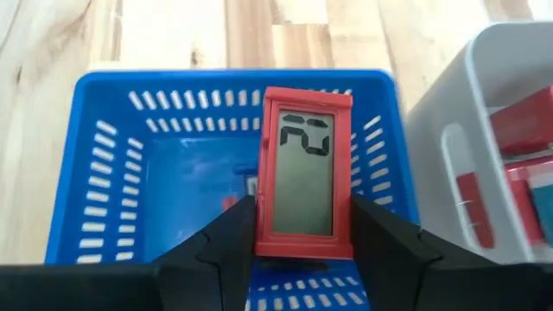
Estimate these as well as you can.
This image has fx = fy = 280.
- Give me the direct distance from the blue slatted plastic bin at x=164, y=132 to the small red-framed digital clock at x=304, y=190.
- Looks like 0.111 metres.
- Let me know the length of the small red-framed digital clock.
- It measures roughly 0.062 metres.
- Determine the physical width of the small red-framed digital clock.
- I'd say 0.034 metres.
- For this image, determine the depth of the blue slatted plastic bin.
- Close to 0.176 metres.
